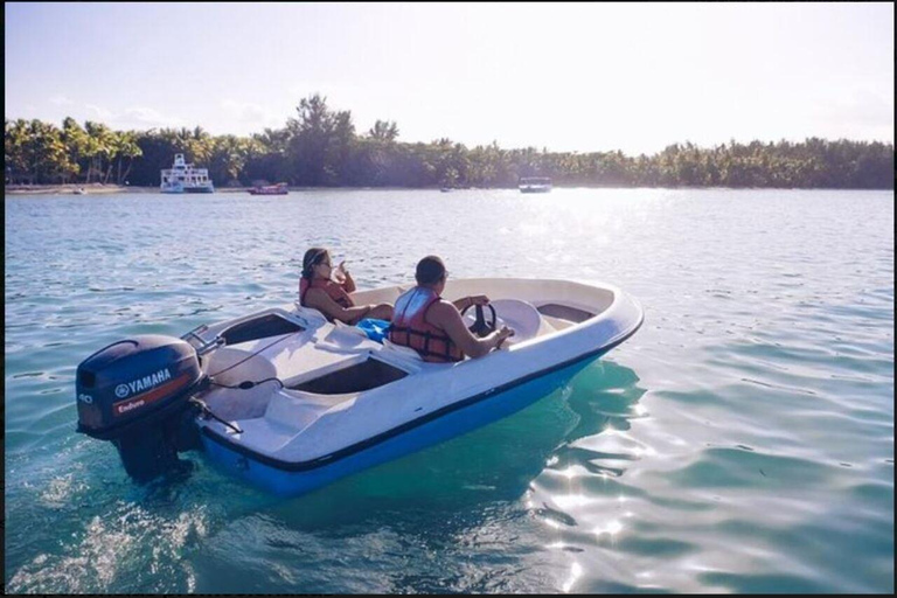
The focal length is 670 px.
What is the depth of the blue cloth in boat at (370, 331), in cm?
619.9
